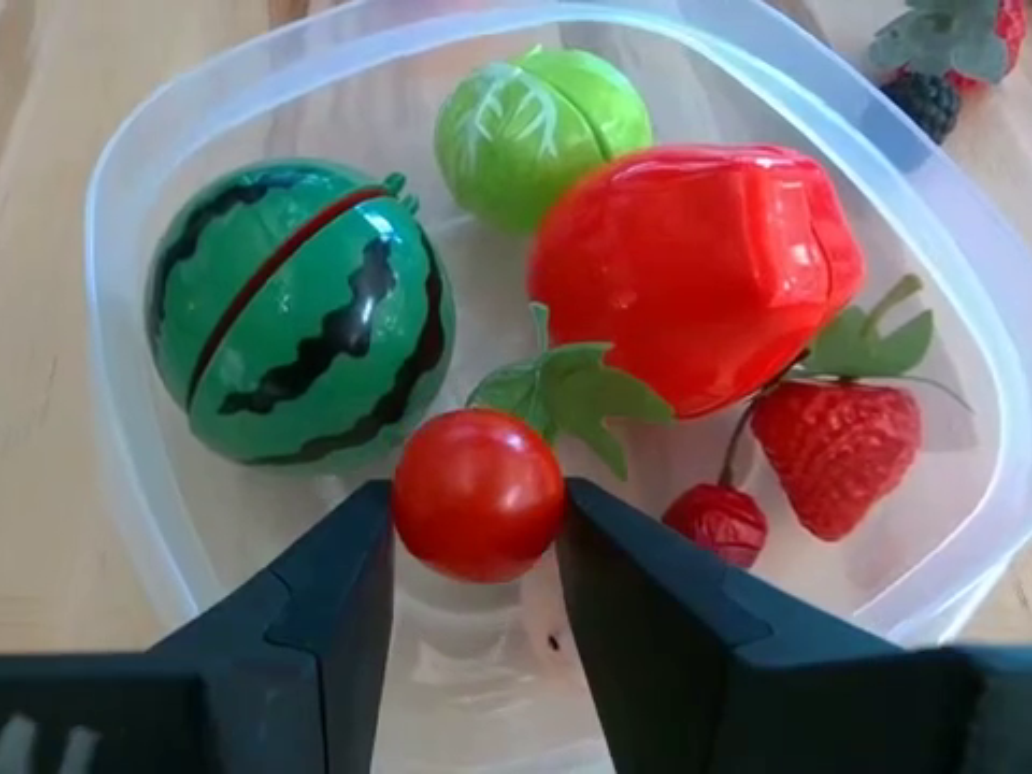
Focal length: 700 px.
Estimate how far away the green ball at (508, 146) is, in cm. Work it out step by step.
Actual size ≈ 4.8 cm
Edge pixels: (450, 189), (615, 69)
Apparent size = √((615 - 450)² + (189 - 69)²) = 204 px
Distance = focal length · actual size / apparent size = 700 · 4.8 / 204 = 16.5 cm
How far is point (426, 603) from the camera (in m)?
0.150
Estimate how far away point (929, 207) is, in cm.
19.6
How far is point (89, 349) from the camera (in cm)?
18.2
